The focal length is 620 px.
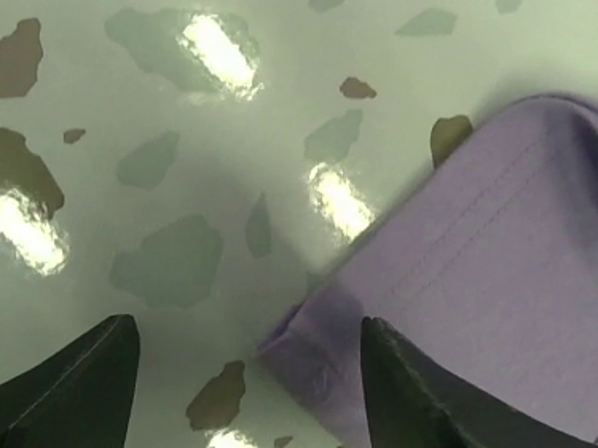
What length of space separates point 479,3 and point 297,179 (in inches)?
2.45

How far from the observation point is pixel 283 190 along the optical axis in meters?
0.152

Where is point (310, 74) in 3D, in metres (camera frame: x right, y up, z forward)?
(0.003, 0.036, 0.150)

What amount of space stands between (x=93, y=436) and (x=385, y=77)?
0.338 feet

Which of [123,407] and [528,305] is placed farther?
[528,305]

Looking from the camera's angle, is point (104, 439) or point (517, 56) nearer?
point (104, 439)

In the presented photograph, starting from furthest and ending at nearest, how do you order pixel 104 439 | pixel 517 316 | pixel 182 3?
pixel 517 316
pixel 182 3
pixel 104 439

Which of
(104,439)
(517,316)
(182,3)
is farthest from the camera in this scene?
(517,316)

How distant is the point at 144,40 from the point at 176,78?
0.037 feet

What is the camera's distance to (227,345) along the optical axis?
6.09 inches

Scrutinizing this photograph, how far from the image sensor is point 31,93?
5.51 inches

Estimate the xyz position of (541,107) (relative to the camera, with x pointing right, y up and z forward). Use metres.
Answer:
(0.062, 0.030, 0.159)

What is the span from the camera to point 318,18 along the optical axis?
0.148 m

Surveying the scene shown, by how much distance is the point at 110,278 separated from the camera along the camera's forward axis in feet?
0.486

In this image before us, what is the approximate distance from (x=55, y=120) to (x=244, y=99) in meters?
0.044

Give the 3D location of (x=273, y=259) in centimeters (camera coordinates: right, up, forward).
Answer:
(-0.6, -0.9, 15.4)

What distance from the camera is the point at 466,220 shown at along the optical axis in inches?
6.27

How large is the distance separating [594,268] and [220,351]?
101 mm

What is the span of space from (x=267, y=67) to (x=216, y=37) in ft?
0.045

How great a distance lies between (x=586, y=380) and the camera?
0.171 m

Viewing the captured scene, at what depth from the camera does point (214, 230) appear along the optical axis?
15.1cm

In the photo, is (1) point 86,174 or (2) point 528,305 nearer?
(1) point 86,174

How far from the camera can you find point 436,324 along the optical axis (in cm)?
16.2
